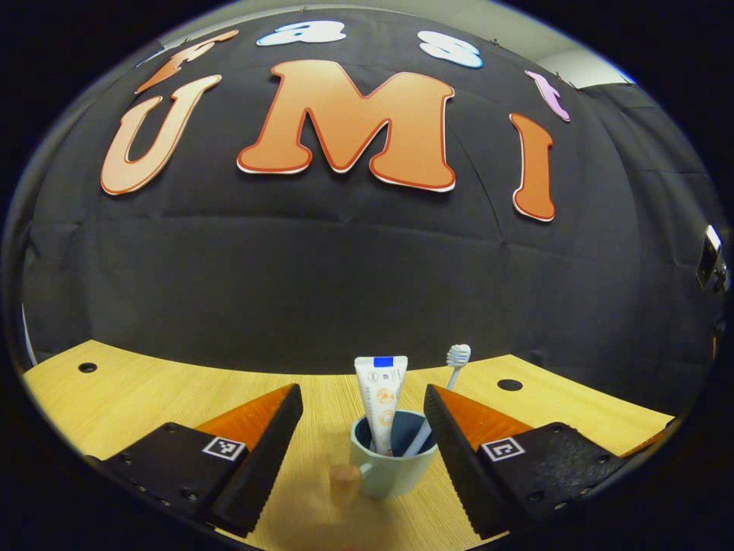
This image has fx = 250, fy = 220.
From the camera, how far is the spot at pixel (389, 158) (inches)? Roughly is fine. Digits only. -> 17
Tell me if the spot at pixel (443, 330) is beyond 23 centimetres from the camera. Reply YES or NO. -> YES
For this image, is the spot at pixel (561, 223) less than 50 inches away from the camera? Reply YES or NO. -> YES
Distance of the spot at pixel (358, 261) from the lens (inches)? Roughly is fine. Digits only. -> 18
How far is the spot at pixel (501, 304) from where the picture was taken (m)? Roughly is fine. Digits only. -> 0.58
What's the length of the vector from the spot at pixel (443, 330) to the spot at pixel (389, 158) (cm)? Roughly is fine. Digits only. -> 45
